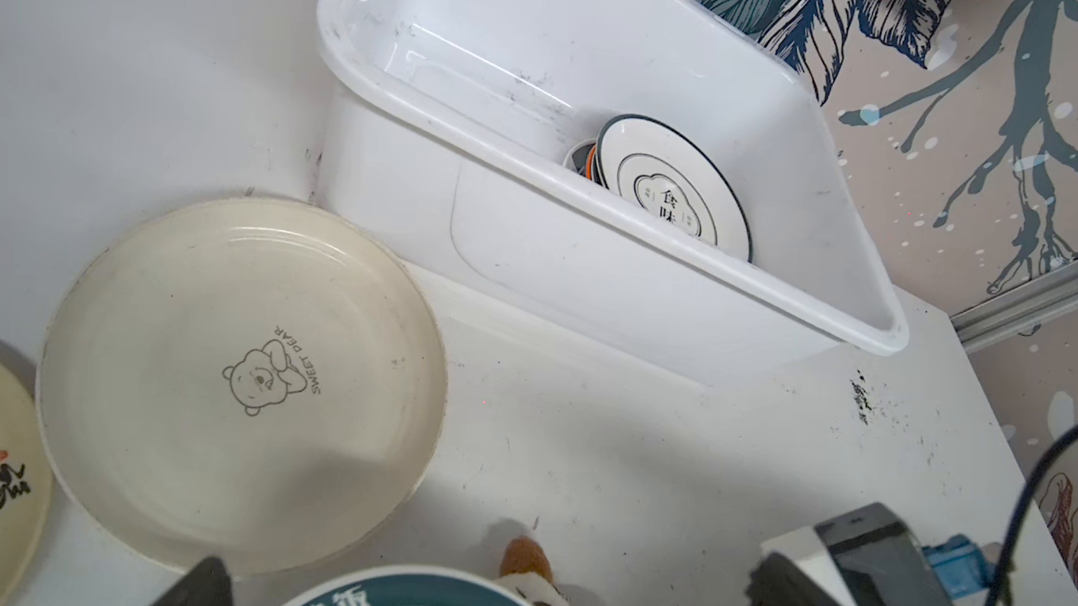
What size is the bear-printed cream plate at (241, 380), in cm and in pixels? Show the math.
Physical size ≈ 19.1 cm
Opposite edges: (204, 202), (278, 570)
Size in pixels = √((278 - 204)² + (570 - 202)²) = 375 px
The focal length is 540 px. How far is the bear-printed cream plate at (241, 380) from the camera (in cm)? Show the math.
Distance = focal length × physical size / size in pixels = 540 × 19.1 / 375 = 27.5 cm
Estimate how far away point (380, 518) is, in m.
0.277
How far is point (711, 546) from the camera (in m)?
0.384
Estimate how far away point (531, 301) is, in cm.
38.8
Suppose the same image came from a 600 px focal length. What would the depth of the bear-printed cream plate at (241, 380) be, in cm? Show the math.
Distance = focal length × physical size / size in pixels = 600 × 19.1 / 375 = 30.6 cm
